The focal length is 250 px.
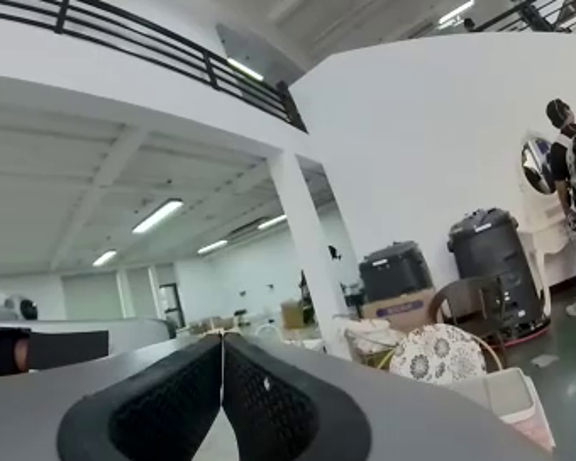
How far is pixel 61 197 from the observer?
6.860 feet

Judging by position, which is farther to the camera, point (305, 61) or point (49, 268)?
point (305, 61)

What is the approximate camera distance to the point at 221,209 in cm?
442.9

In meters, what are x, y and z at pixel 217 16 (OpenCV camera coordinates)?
(-0.876, -3.222, 3.007)

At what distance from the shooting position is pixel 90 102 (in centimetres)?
101.9

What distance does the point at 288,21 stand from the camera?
4735mm

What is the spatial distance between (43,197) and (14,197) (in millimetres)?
317

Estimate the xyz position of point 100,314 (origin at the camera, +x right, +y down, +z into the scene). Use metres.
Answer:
(-3.969, 1.953, 4.504)

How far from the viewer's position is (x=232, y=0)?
3384 mm

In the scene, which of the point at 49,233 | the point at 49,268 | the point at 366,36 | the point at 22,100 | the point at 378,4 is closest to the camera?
the point at 22,100

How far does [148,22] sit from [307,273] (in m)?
2.817

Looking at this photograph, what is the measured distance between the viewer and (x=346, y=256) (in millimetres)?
5512

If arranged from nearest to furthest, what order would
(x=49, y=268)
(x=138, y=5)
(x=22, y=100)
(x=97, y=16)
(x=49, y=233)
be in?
(x=22, y=100) → (x=97, y=16) → (x=138, y=5) → (x=49, y=233) → (x=49, y=268)

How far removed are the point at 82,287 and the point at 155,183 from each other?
12.381 feet

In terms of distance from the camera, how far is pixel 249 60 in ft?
16.821

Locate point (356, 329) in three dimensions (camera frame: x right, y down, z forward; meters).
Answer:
(0.480, 0.666, 1.738)

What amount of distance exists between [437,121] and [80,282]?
6.736 meters

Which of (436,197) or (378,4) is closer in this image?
(436,197)

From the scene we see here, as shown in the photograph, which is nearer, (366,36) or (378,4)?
(378,4)

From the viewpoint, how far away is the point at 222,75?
98.86 inches

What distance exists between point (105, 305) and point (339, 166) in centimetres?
543.9

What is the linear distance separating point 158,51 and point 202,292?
5.025m

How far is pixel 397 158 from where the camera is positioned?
2783 mm
